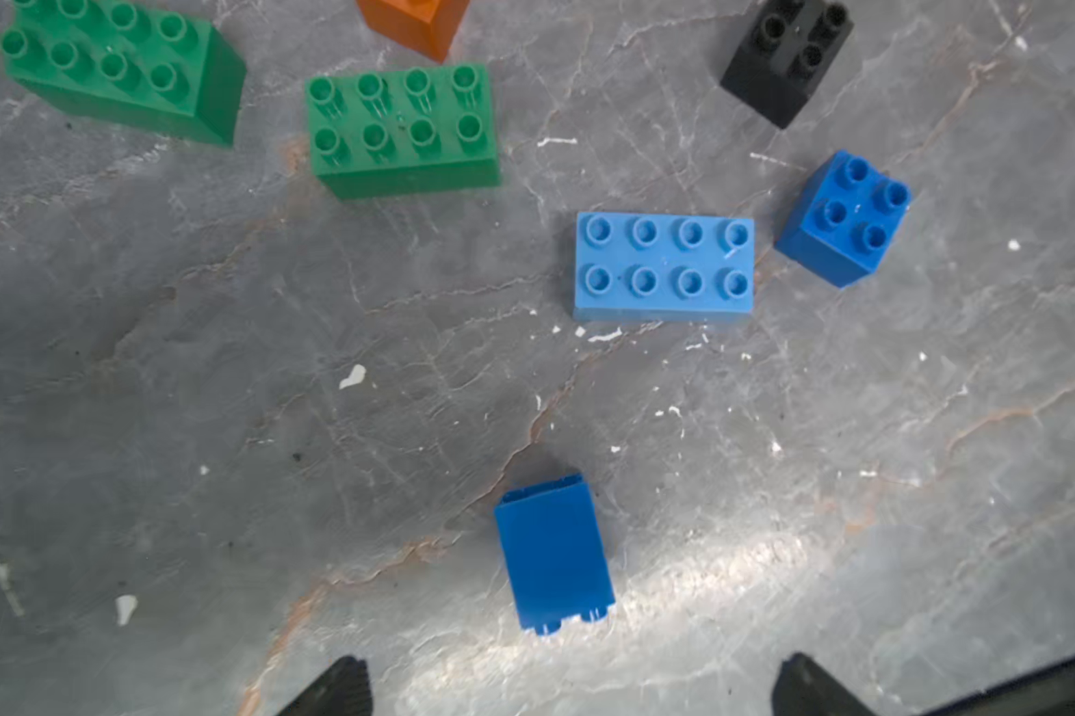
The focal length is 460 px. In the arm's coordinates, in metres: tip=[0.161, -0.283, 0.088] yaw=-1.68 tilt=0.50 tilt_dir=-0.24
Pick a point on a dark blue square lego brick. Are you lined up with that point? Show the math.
Dark blue square lego brick: at (552, 545)
Going straight down, the gripper lands at: (556, 587)
Offset right in the image ≈ 0.000 m
Offset up in the image ≈ 0.012 m
Image right, in the arm's axes = (cos(yaw), sin(yaw)) = (cos(-1.68), sin(-1.68)) = (-0.109, -0.994)
Image up, in the arm's axes = (-sin(yaw), cos(yaw)) = (0.994, -0.109)
Move = offset right × image right + offset up × image up = 0.000 × (-0.109, -0.994) + 0.012 × (0.994, -0.109) = (0.012, -0.001) m
New position = tip + move = (0.161, -0.283) + (0.012, -0.001) = (0.173, -0.284) m
Length of the move = √(0.012² + (-0.001)²) = 0.012 m
Lined up (within 0.02 m)? 0.012 < 0.02, so yes
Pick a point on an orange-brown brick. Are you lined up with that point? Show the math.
Orange-brown brick: at (415, 27)
Going straight down, the gripper lands at: (556, 587)
Offset right in the image ≈ -0.049 m
Offset up in the image ≈ 0.183 m
Image right, in the arm's axes = (cos(yaw), sin(yaw)) = (cos(-1.68), sin(-1.68)) = (-0.109, -0.994)
Image up, in the arm's axes = (-sin(yaw), cos(yaw)) = (0.994, -0.109)
Move = offset right × image right + offset up × image up = -0.049 × (-0.109, -0.994) + 0.183 × (0.994, -0.109) = (0.187, 0.029) m
New position = tip + move = (0.161, -0.283) + (0.187, 0.029) = (0.348, -0.254) m
Length of the move = √(0.187² + 0.029²) = 0.189 m
Lined up (within 0.02 m)? 0.189 ≥ 0.02, so no
